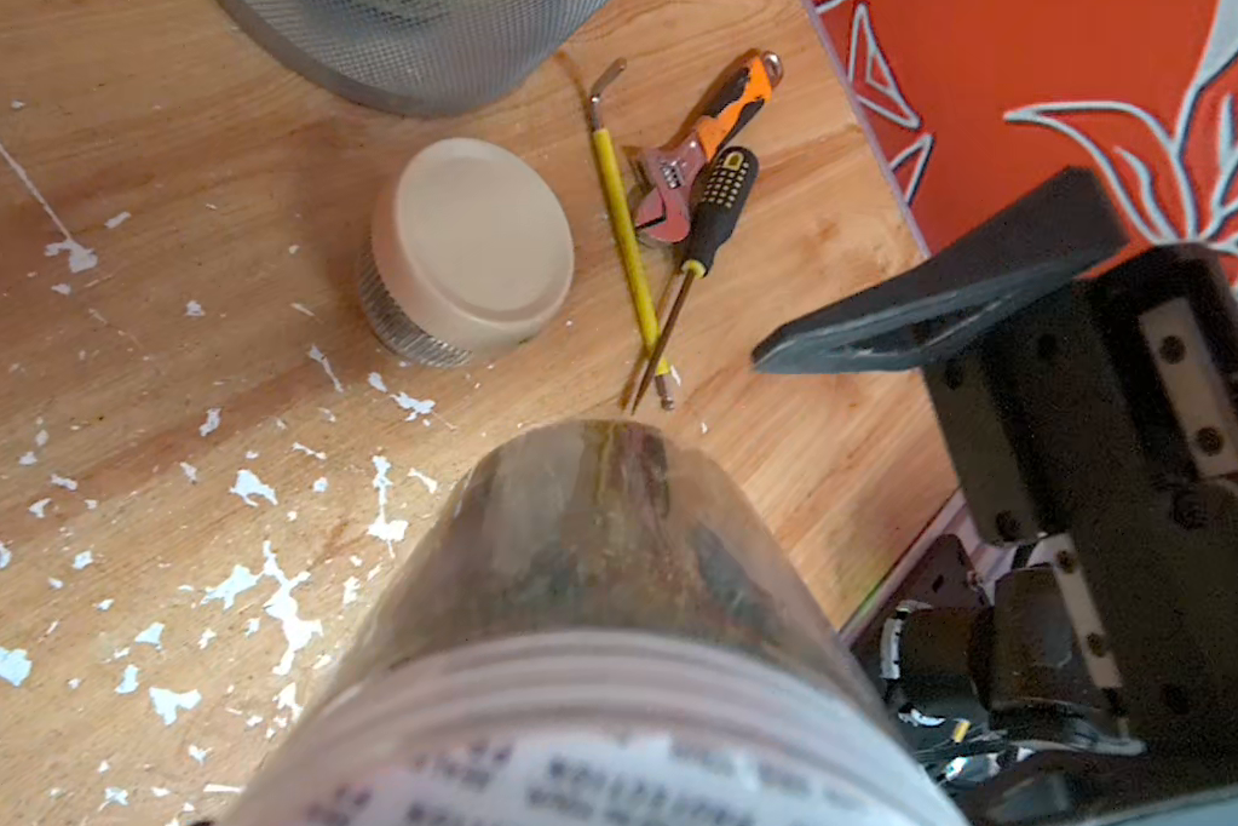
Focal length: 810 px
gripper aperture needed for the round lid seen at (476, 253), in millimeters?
77 millimeters

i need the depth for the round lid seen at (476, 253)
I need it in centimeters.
32.3 centimeters

